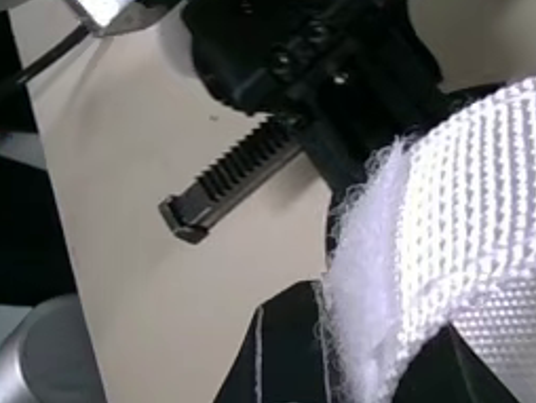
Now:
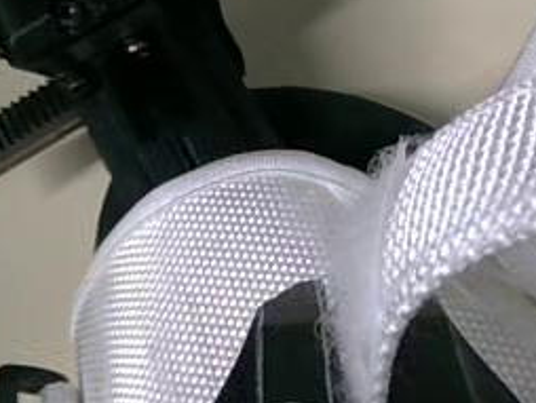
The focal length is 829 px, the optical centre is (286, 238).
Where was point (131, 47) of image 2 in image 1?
[338, 79]
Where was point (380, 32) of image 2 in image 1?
out of view
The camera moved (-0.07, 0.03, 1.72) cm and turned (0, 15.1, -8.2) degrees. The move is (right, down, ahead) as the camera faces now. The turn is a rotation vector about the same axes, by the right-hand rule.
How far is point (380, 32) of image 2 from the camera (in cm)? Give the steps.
In image 1: out of view, so can't triangulate
Depth by eye ~ 20.8 cm
